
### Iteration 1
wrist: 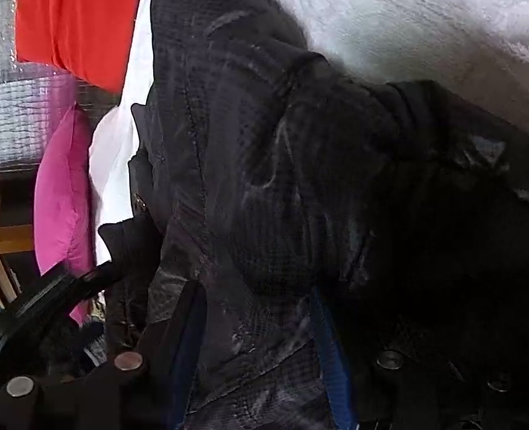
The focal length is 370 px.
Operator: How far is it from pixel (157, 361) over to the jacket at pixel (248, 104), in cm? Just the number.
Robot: 9.2
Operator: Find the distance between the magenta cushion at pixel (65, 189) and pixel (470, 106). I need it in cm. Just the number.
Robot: 68.4
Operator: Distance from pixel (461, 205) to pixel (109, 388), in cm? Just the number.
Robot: 10.0
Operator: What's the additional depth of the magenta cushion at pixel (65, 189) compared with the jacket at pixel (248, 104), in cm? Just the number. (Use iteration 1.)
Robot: 49.0

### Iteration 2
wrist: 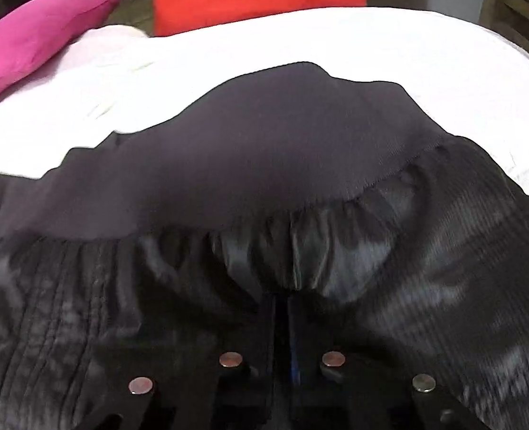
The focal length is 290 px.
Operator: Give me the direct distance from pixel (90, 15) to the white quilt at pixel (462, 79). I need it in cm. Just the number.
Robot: 59.8
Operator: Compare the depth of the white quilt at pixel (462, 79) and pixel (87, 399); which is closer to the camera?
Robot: pixel (87, 399)
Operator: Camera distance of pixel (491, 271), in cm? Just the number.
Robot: 9.5
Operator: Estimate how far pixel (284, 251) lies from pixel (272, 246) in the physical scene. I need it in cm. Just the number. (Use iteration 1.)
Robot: 0.5
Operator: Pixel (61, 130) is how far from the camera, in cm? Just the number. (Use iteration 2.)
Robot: 31.7
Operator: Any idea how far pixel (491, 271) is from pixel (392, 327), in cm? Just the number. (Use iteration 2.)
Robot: 5.2
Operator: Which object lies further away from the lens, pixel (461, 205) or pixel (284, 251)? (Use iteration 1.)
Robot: pixel (284, 251)
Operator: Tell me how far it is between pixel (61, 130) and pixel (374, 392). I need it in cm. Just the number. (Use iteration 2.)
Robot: 43.1
